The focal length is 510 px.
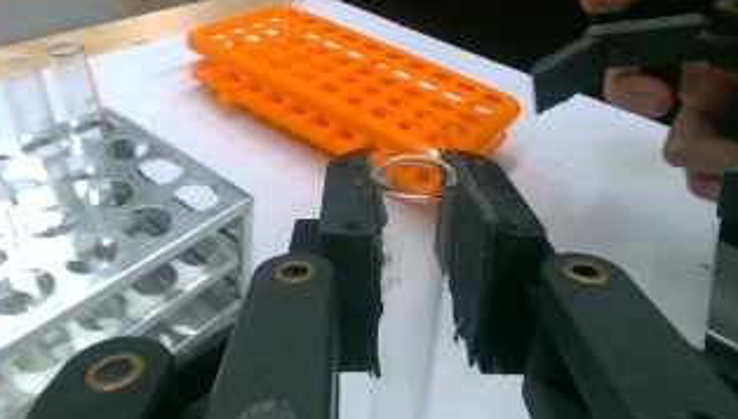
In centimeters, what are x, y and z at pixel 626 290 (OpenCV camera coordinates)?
(3.5, 1.1, 7.1)

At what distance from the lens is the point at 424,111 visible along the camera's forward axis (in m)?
0.351

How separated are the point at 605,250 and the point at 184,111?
0.321m

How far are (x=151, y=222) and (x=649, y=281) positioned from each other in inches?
11.68

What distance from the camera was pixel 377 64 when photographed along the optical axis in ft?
1.329

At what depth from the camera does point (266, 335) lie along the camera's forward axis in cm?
6.1

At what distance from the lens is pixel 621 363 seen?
2.27 inches

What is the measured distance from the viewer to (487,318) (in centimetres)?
8.4

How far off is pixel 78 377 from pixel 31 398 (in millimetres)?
140

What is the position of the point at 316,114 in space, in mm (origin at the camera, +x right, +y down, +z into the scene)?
(-39, -70, 374)

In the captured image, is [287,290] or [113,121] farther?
[113,121]

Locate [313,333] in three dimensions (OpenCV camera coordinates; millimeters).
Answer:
(-7, 15, 62)

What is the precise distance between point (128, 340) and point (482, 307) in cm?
5.2

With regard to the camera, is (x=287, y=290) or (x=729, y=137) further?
(x=729, y=137)

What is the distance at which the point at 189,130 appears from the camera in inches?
14.64

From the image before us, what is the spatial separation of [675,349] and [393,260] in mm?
48

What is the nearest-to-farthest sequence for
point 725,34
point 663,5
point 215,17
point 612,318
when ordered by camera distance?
point 612,318 → point 725,34 → point 663,5 → point 215,17

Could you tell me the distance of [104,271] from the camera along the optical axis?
17.2cm

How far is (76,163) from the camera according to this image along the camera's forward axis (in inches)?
8.33

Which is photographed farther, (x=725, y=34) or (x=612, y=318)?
(x=725, y=34)

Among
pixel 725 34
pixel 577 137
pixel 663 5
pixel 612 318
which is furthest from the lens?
pixel 577 137

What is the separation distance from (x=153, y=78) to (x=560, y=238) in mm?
346

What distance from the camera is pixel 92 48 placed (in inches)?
19.18
